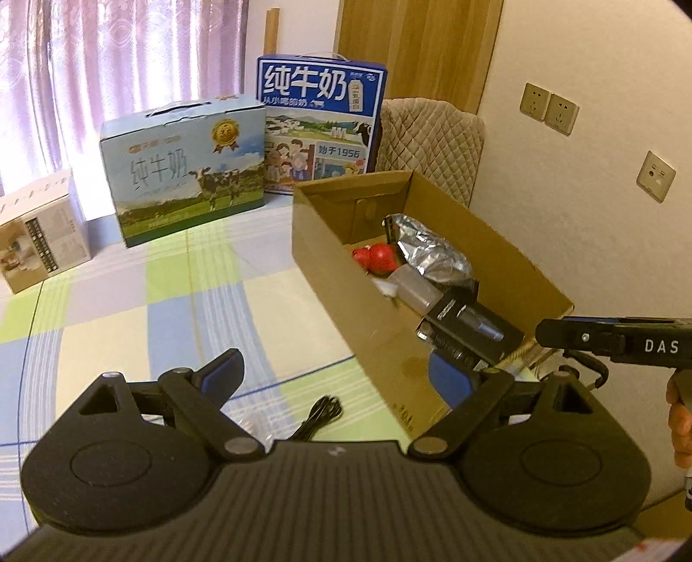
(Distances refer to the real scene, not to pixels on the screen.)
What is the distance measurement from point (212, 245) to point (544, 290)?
1.623ft

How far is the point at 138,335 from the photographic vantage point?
0.359 m

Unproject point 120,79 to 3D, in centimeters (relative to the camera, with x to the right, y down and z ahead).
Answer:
(-88.4, -79.9, 91.0)

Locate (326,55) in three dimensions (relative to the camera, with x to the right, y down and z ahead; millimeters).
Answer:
(-23, -472, 579)

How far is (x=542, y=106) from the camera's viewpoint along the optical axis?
25.11 inches

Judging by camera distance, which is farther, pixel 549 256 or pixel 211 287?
pixel 549 256

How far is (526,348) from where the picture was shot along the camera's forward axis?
25.3cm

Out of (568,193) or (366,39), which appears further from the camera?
(568,193)

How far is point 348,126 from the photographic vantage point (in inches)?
21.11

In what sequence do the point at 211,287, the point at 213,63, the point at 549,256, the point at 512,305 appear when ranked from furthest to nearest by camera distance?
the point at 213,63, the point at 549,256, the point at 211,287, the point at 512,305

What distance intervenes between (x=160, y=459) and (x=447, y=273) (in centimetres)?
42.6

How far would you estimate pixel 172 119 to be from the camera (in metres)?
0.396

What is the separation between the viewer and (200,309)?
0.408 metres

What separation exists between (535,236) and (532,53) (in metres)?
0.527

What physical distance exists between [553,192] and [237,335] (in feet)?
2.703

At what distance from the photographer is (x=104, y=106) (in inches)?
37.10

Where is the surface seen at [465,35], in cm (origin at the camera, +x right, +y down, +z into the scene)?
(33.7, -63.1, 62.2)

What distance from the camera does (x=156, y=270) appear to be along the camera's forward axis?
44.6 cm

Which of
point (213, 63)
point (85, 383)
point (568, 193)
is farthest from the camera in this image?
point (213, 63)

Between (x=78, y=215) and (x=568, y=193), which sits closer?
(x=78, y=215)

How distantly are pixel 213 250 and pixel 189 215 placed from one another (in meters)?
0.085

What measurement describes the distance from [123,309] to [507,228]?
973mm

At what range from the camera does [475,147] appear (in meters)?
0.835
